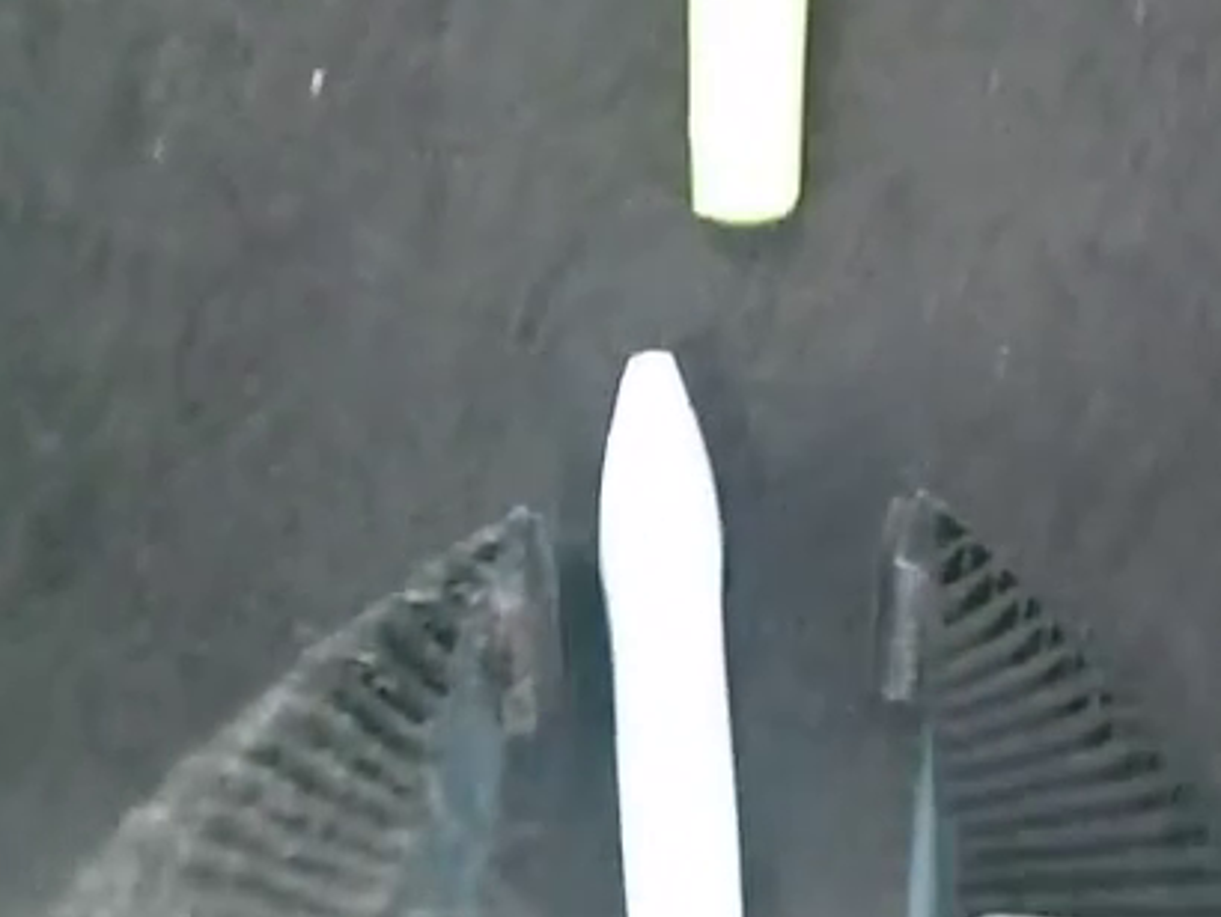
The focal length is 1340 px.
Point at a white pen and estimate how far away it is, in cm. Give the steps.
Location: (665, 727)
Edge pixels: (615, 738), (731, 731)
Span in pixels = sqrt((731 - 615)**2 + (738 - 731)**2) = 116 px
Real span ~ 1.1 cm
Depth = focal length * real span / span in pixels = 1340 * 1.1 / 116 = 12.7 cm
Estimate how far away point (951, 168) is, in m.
0.128
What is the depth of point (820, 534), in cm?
13.5
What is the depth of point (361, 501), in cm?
13.2
